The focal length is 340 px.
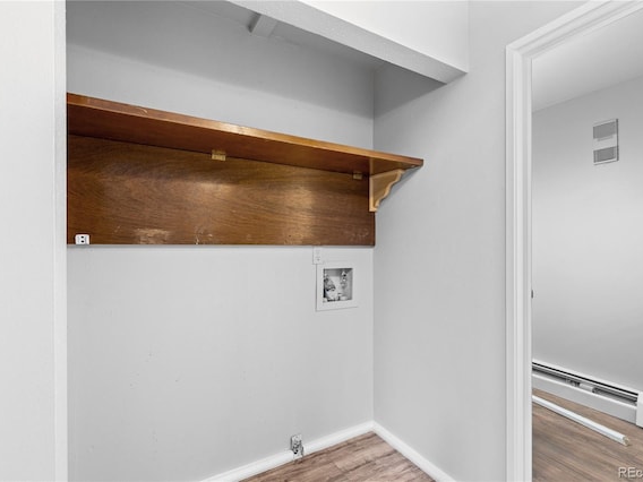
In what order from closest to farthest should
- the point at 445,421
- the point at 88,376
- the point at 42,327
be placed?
the point at 42,327, the point at 88,376, the point at 445,421

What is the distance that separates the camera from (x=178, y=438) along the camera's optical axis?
63.0 inches

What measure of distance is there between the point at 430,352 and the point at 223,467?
1.19 metres

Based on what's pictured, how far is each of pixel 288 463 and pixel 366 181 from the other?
64.6 inches

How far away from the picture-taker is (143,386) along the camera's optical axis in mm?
1530

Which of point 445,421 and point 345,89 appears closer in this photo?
point 445,421

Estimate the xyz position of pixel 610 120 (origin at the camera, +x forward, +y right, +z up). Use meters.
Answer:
(2.12, 1.84, 0.77)

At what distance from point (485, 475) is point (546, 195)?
1979 mm

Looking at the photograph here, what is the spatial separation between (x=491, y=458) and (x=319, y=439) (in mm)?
928

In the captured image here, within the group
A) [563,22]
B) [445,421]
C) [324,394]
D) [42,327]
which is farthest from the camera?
[324,394]

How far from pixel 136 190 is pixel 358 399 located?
1708mm

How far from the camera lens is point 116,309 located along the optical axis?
1480mm

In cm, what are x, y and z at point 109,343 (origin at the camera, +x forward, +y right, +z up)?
(147, -90, -43)

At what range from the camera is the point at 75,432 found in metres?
1.41

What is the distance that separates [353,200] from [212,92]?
37.4 inches

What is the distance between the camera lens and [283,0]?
109 cm

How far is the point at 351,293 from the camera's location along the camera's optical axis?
2096 mm

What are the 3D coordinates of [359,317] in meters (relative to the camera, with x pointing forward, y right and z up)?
(2.13, 0.24, -0.48)

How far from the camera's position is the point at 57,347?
2.26 feet

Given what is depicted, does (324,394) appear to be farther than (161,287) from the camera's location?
Yes

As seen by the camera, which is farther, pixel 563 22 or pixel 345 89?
pixel 345 89

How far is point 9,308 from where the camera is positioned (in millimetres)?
616

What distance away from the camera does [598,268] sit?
88.1 inches
